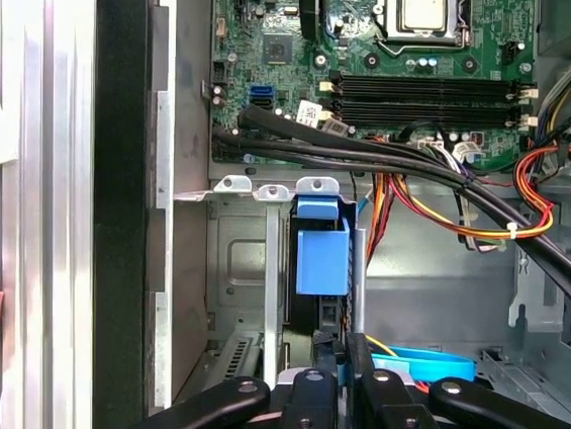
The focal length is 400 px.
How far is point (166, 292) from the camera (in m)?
0.154
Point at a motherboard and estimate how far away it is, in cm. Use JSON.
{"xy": [354, 39], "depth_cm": 30.4}
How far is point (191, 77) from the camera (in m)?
0.252
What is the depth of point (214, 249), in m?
0.317
